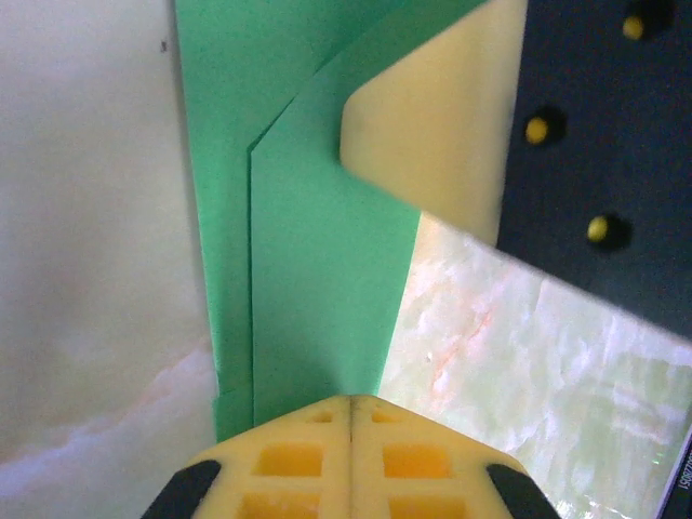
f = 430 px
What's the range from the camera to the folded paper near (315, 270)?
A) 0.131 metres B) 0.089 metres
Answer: B
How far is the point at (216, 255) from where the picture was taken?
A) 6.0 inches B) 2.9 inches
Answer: B
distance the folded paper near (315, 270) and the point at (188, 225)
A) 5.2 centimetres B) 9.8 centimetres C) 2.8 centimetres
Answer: C
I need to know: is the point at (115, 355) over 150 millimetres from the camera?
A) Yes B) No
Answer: B
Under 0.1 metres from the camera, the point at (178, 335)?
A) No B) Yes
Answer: B
